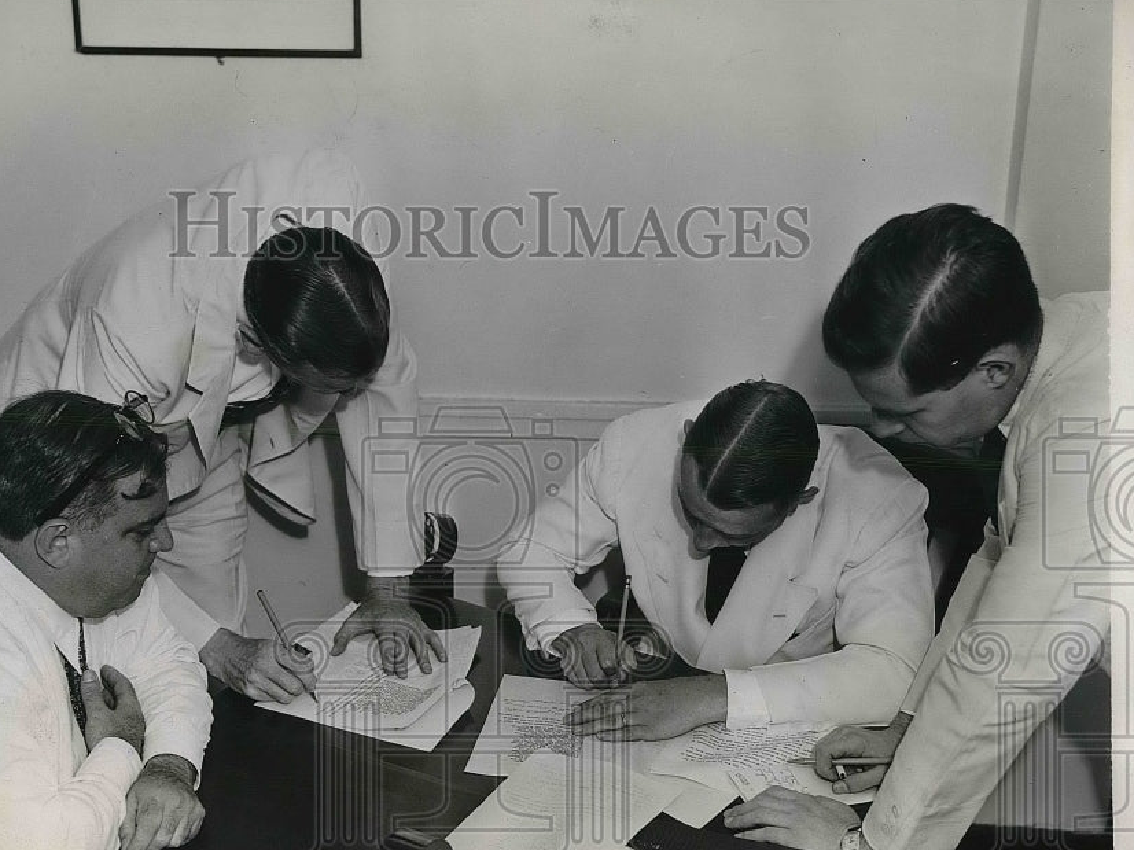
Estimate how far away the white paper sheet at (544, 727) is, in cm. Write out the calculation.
Endpoints: (480, 732), (659, 748)
Physical size ≈ 27.0 cm
Size in the image = sqrt((659 - 480)^2 + (748 - 732)^2) = 180 px
Focal length ≈ 1150 px
Depth = focal length * physical size / size in the image = 1150 * 27.0 / 180 = 172.5 cm
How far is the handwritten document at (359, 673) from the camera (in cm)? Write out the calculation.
Endpoints: (296, 642), (473, 687)
Physical size ≈ 28.6 cm
Size in the image = sqrt((473 - 296)^2 + (687 - 642)^2) = 183 px
Depth = focal length * physical size / size in the image = 1150 * 28.6 / 183 = 179.7 cm
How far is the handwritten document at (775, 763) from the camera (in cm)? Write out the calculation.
Endpoints: (651, 762), (873, 793)
Physical size ≈ 33.0 cm
Size in the image = sqrt((873 - 651)^2 + (793 - 762)^2) = 224 px
Depth = focal length * physical size / size in the image = 1150 * 33.0 / 224 = 169.4 cm
